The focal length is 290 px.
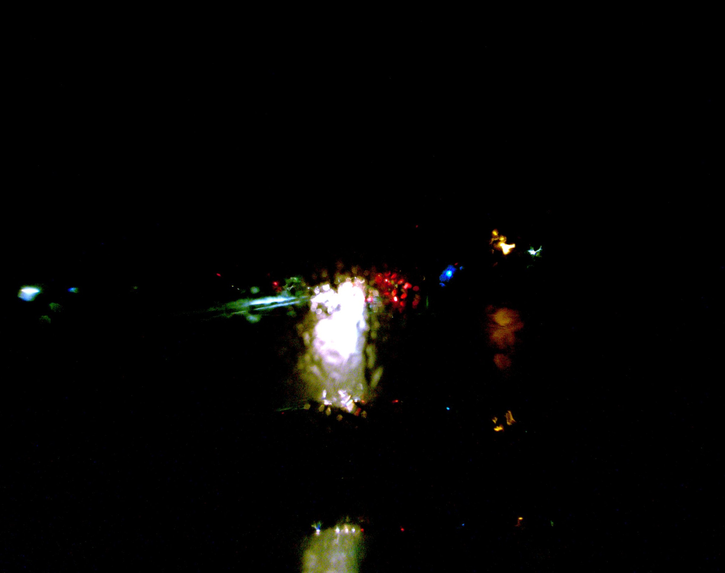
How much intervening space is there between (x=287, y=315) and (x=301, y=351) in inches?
340

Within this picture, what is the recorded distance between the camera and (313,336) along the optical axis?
885cm

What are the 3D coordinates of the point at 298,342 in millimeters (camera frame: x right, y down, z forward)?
(-1742, 1502, 8024)

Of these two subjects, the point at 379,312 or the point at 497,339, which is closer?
the point at 497,339

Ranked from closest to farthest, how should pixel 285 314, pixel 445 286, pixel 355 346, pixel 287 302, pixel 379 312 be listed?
pixel 355 346, pixel 379 312, pixel 285 314, pixel 287 302, pixel 445 286

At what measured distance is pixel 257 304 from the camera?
20.9 m

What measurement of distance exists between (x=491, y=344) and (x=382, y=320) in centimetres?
581

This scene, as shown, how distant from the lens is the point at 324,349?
24.4ft

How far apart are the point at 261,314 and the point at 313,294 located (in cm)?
577

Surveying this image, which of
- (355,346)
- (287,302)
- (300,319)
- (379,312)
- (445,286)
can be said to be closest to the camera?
(355,346)

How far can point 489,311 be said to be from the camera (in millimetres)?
16829

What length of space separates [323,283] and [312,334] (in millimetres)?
11818

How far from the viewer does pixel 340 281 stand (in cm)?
2148

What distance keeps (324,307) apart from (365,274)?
9.50m

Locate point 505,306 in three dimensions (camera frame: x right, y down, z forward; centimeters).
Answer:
(1027, 142, 2068)

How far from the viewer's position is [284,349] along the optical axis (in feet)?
23.8

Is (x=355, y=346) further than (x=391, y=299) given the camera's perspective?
No

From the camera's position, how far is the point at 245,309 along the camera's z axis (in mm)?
18635

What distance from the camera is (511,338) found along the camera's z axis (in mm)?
7910

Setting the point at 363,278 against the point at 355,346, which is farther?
the point at 363,278

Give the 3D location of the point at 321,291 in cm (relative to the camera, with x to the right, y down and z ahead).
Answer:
(-297, 32, 2154)

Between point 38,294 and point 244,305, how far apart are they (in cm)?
3362

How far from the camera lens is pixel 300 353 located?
6.74 metres
